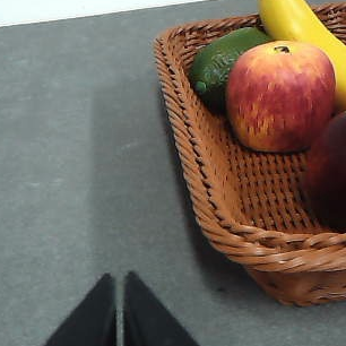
Seen from the camera, the wicker basket @ (338,259) lies at a depth of 8.3 inches.
In this photo, of the apple @ (281,96) and the green fruit @ (225,64), the more distant one is the green fruit.
The range from the camera to the point at (233,125) is 14.2 inches.
The point at (107,143) lies at roughly 15.9 inches from the camera.
The estimated depth of the point at (206,68) from the camera is 15.1 inches.
Looking through the camera, the point at (206,86) is about 15.2 inches away.
In the real scene, the apple @ (281,96) and the green fruit @ (225,64) are separated by 2.8 inches, point to point.
